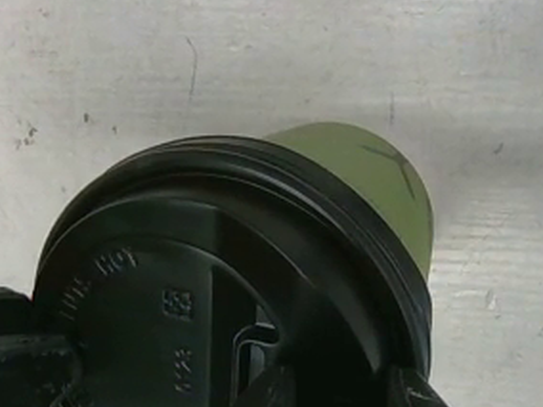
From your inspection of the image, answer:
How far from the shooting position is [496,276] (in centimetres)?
24.5

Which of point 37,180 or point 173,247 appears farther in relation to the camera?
point 37,180

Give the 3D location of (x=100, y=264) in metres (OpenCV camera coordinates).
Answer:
(-0.034, 0.012, 0.153)

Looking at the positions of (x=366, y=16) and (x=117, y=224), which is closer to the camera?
(x=117, y=224)

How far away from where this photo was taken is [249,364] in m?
0.144

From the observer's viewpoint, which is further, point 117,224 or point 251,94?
point 251,94

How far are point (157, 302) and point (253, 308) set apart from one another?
0.021 metres

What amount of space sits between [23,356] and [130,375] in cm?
2.2

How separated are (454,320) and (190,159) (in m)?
0.141

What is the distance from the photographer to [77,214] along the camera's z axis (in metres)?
0.158

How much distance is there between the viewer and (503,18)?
0.224 m

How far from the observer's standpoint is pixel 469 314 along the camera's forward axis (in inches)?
9.91

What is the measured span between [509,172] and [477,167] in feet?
0.034

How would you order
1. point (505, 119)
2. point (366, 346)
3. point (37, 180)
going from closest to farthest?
point (366, 346) → point (505, 119) → point (37, 180)

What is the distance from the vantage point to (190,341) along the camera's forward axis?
14.8 cm

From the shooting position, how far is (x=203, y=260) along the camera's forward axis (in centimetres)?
14.0

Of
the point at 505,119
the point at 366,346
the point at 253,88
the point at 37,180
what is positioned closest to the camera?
the point at 366,346

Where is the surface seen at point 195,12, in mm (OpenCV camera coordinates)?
(-24, -61, 256)

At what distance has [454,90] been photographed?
0.234 m

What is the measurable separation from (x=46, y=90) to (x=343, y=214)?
17.4 centimetres

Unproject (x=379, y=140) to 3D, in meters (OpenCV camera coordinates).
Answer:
(0.035, -0.020, 0.243)

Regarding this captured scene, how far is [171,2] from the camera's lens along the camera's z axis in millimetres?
258

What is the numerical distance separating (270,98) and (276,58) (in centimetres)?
1.3
